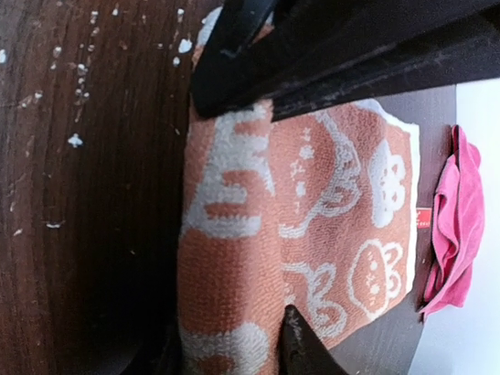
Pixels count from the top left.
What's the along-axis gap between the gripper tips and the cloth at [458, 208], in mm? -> Approximately 217mm.
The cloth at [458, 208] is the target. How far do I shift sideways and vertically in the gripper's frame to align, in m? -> Move the gripper 0.309m right and 0.115m down.
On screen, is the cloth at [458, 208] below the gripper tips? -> No.
